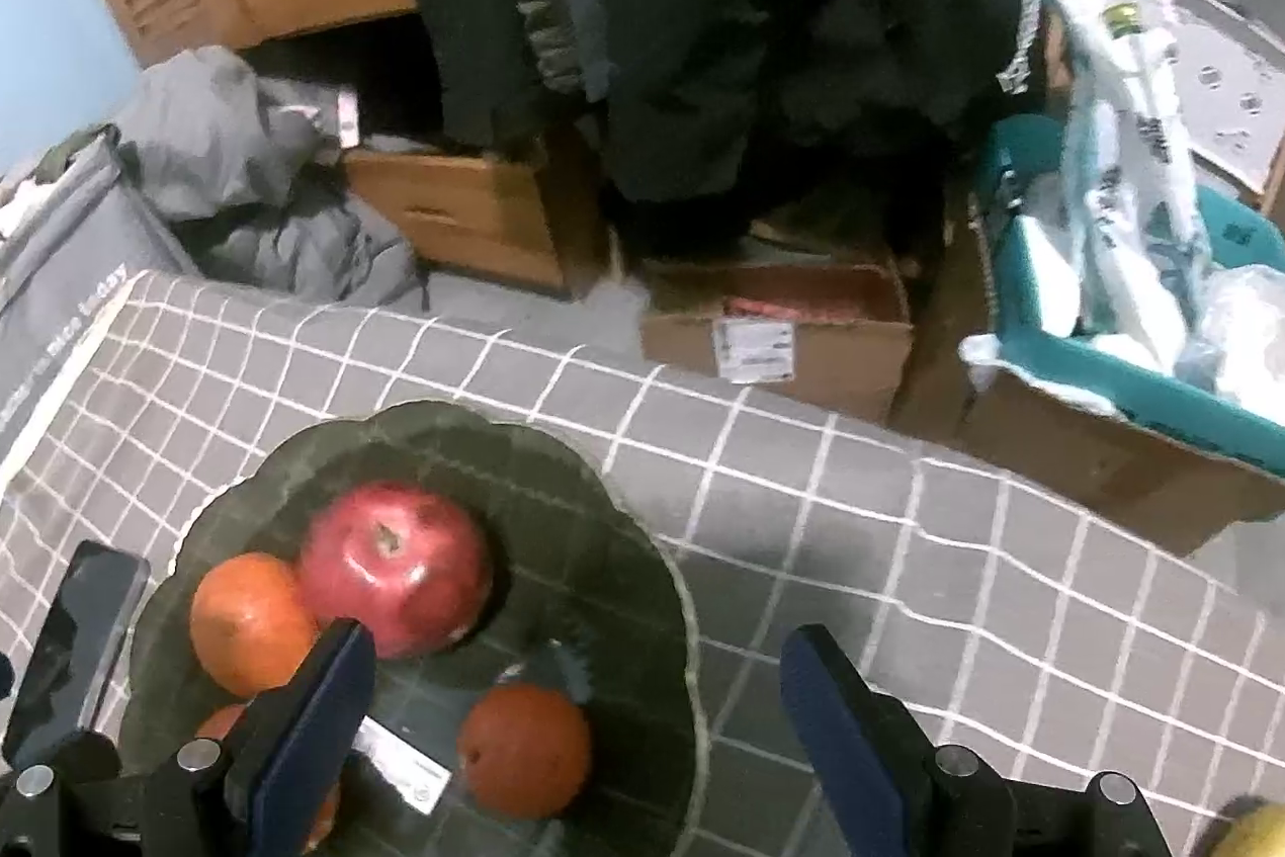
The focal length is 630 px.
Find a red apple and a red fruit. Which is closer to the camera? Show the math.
Red apple: pixel (391, 556), depth ~ 20.5 cm
Red fruit: pixel (526, 740), depth ~ 18.0 cm
Comparison: 18.0 < 20.5
Answer: red fruit
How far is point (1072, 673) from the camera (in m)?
0.174
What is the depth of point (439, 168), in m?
0.699
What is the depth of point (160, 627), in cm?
22.9
